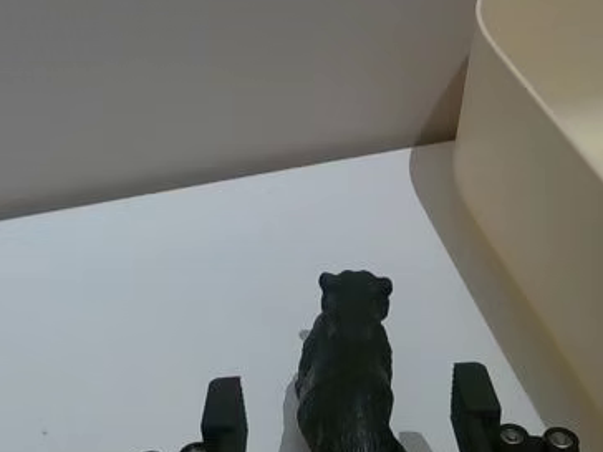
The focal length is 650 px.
From where the picture was taken, point <68, 239> is about 27 cm away.
The Euclidean distance from point <68, 239> to point <19, 283> measures 3 cm.
Between point <19, 283> and point <403, 158>, the one closer to the camera is point <19, 283>.
